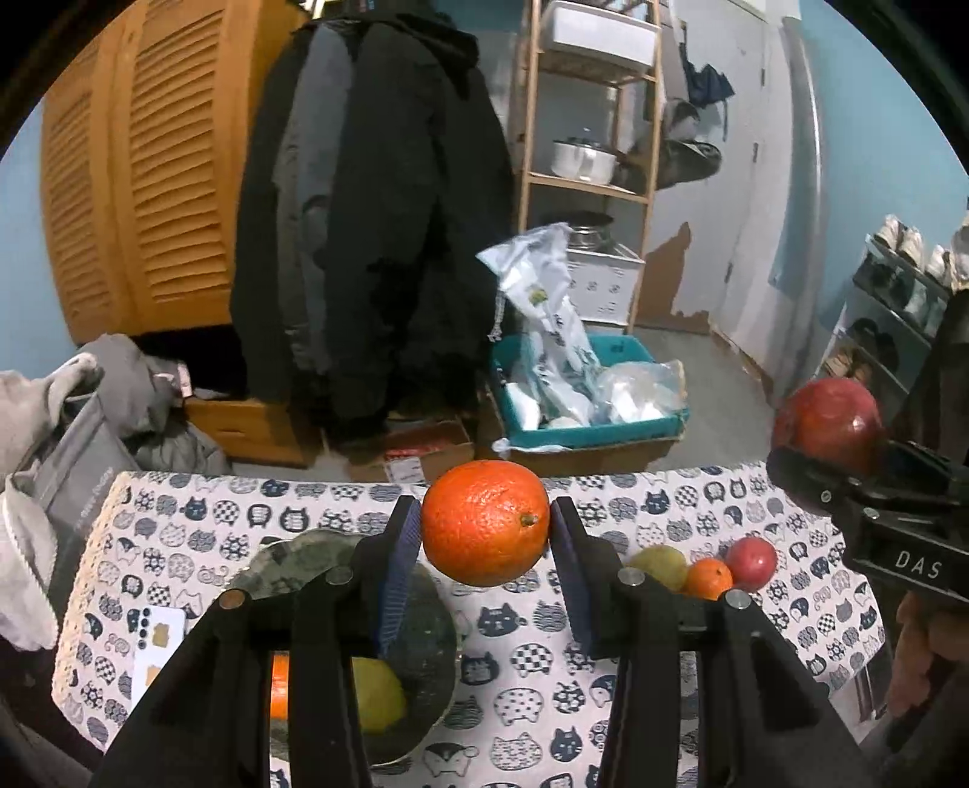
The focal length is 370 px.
Operator: Let me know the depth of the grey plate. [centimeters]
Robot: 29.0
Operator: Let me know the depth of the orange seen at x=486, y=513. [centimeters]
Robot: 10.4
Operator: Let me know the depth of the yellow fruit seen at x=661, y=562. [centimeters]
Robot: 33.1
